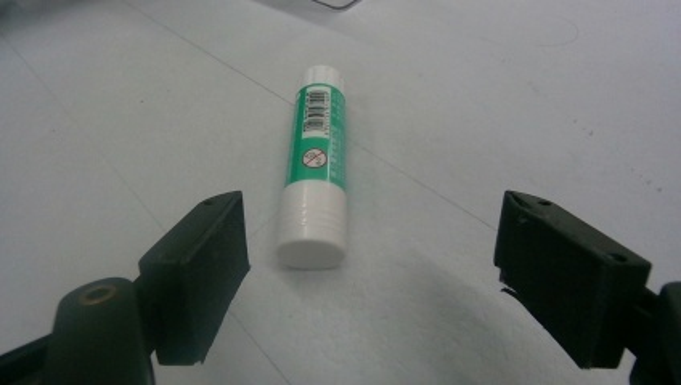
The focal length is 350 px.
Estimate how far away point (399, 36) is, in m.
0.220
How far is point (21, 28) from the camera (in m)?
0.300
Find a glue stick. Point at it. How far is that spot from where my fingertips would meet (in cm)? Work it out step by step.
Where the fingertips would meet: at (367, 212), depth ≈ 11.2 cm
Glue stick: at (313, 231), depth ≈ 12.0 cm
Ahead = object depth − fingertip depth = 12.0 − 11.2 = 0.8 cm
Right of the fingertips ≈ -1.8 cm
Down from the fingertips ≈ 0.7 cm
Distance = √(ahead² + right² + down²) = √(0.8² + (-1.8)² + 0.7²) = 2.1 cm
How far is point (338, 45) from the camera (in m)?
0.223
